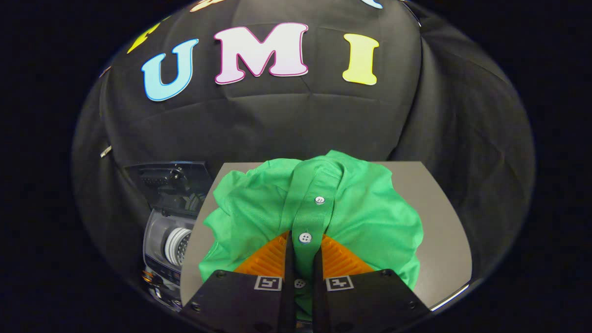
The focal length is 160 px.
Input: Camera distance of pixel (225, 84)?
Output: 50.6 centimetres
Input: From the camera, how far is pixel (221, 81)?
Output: 49.3 centimetres
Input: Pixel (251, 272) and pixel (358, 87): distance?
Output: 73.6 centimetres
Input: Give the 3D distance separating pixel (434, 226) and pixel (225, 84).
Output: 75.0 centimetres
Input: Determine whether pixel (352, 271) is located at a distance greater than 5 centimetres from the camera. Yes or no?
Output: Yes
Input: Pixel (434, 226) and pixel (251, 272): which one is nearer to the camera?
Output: Pixel (251, 272)
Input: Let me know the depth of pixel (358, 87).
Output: 56.7 centimetres
